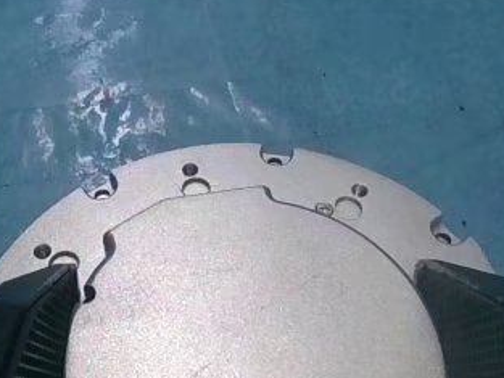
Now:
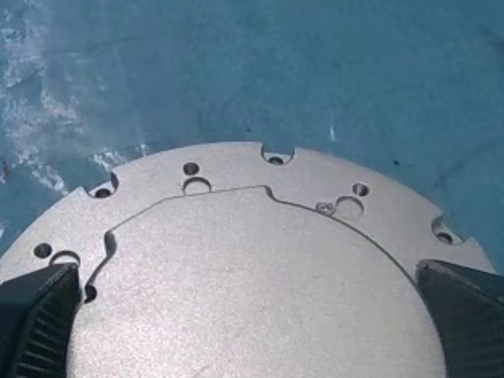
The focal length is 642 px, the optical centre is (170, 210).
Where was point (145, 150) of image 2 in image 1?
[230, 88]
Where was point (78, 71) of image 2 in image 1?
[171, 20]
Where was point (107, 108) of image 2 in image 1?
[196, 51]
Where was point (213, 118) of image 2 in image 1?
[292, 64]
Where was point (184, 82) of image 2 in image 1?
[266, 33]
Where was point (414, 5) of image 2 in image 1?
out of view
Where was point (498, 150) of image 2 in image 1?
out of view
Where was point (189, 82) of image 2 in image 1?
[271, 34]
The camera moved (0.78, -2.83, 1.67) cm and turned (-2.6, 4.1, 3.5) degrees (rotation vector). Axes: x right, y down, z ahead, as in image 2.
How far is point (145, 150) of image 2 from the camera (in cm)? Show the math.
In image 1: (230, 88)
Lens distortion: small
With the camera's turn undone = (230, 88) rotated by (2.6, -4.1, -3.5) degrees = (176, 56)
Disparity in y = 56 - 150 = -94 px
Pixels from centre = 56 - 210 = -154 px
Depth = (focal length * move down - pixels from centre * move ahead) / disparity = (642 * (-2.83) - (-154) * 1.67) / (-94) = (-1816.86 - (-257.18)) / (-94) = -1559.68 / (-94) = 16.6 cm
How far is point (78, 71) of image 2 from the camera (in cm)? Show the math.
In image 1: (171, 20)
Lens distortion: small
With the camera's turn undone = (171, 20) rotated by (2.6, -4.1, -3.5) degrees = (112, -11)
Disparity in y = -11 - 71 = -82 px
Pixels from centre = -11 - 210 = -221 px
Depth = (focal length * move down - pixels from centre * move ahead) / disparity = (642 * (-2.83) - (-221) * 1.67) / (-82) = (-1816.86 - (-369.07)) / (-82) = -1447.79 / (-82) = 17.7 cm
